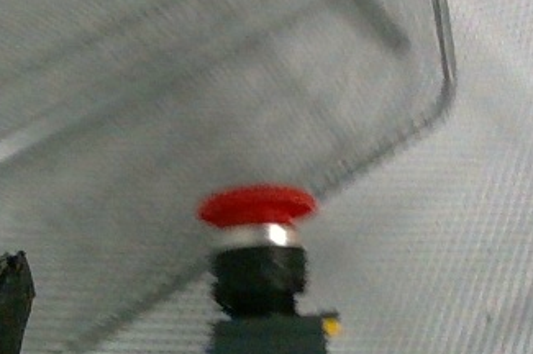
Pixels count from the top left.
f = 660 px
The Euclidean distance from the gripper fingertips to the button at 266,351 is 0.084 m.
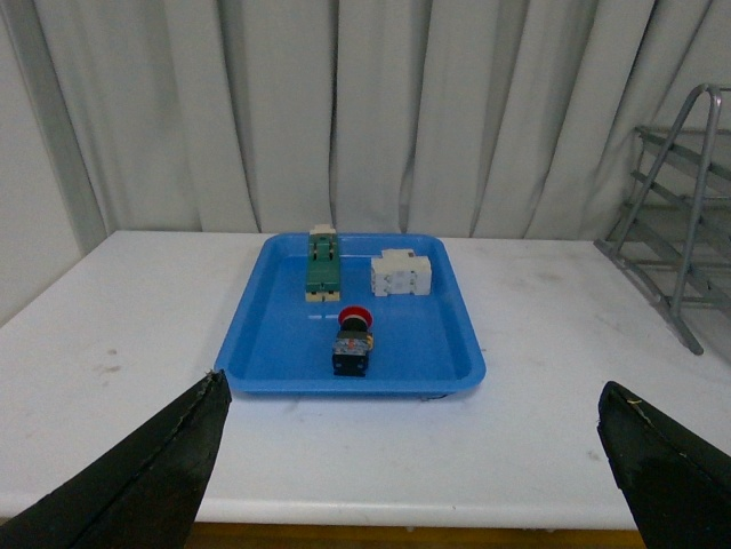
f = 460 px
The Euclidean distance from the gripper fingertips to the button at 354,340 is 0.373 m.
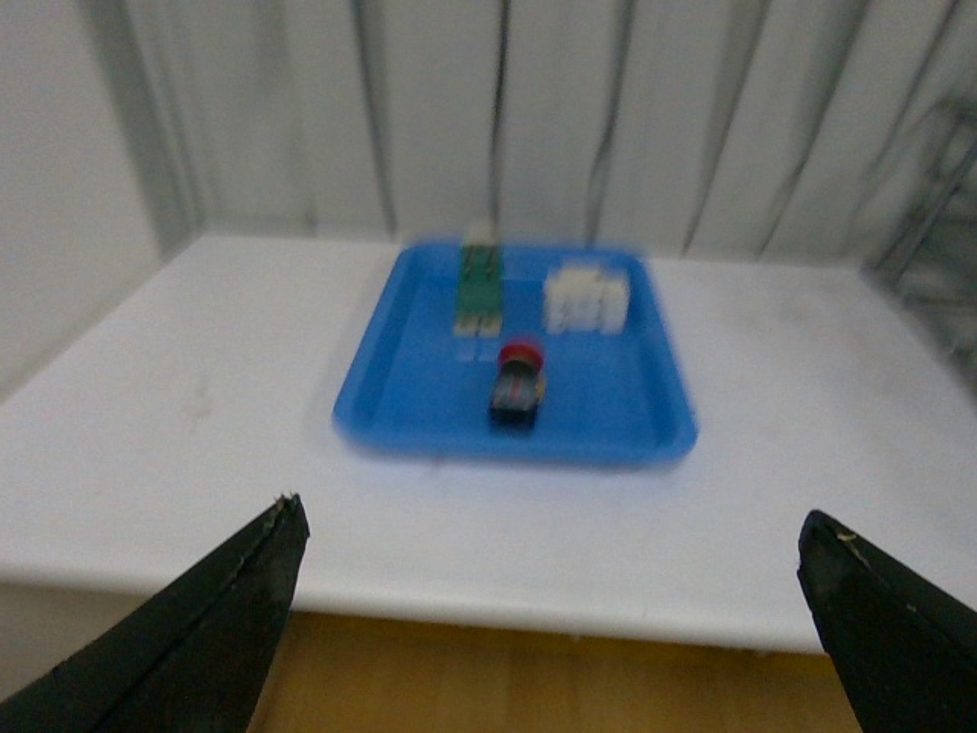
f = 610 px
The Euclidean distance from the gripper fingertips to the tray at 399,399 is 0.403 m.
